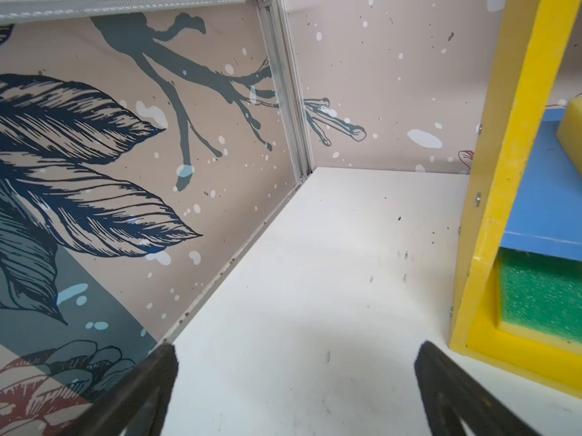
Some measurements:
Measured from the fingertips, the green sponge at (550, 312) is 0.25 meters away.
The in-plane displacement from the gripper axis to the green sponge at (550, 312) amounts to 0.22 meters to the right and 0.08 meters down.
